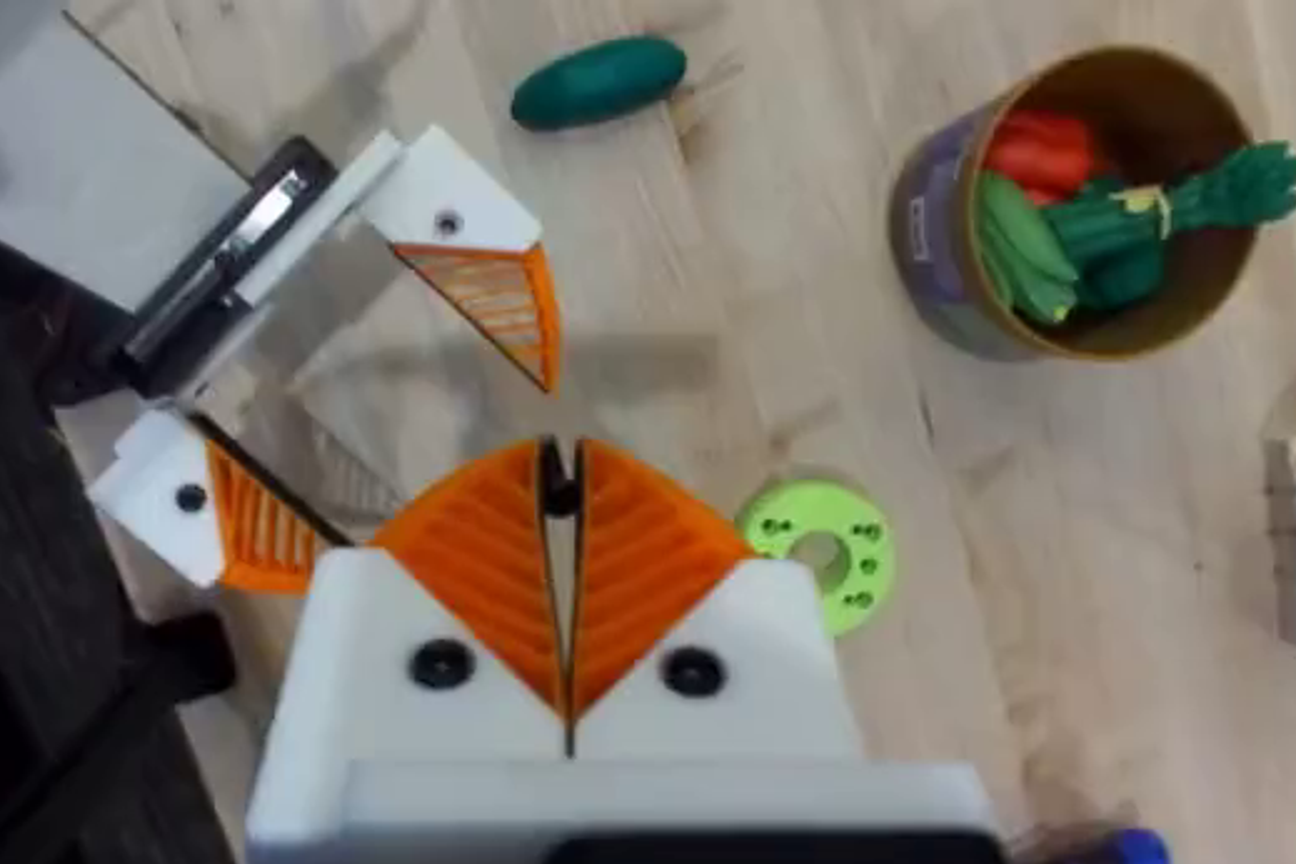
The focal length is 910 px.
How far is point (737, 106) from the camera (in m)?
0.486
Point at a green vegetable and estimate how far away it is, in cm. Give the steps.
Position in the image: (598, 83)
Edge pixels: (510, 113), (685, 54)
Size in pixels = sqrt((685 - 510)^2 + (113 - 54)^2) = 185 px
Actual size: about 9.2 cm
Depth = focal length * actual size / size in pixels = 910 * 9.2 / 185 = 45.3 cm
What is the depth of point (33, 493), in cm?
130.1
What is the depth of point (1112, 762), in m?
0.549
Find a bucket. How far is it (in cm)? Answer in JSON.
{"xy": [1097, 188], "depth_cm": 44.4}
